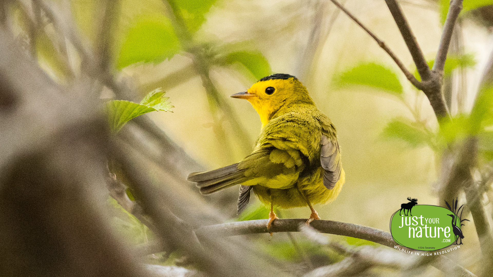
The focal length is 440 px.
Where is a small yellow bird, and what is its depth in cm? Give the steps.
Position in the image: (284, 151)
Edge pixels: (267, 228), (302, 83)
Apparent span = √((302 - 267)² + (228 - 83)²) = 149 px
Real span ≈ 6.0 cm
Distance = focal length · real span / apparent span = 440 · 6.0 / 149 = 17.7 cm
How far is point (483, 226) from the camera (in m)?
0.133
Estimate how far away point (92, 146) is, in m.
0.076
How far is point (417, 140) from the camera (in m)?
0.171
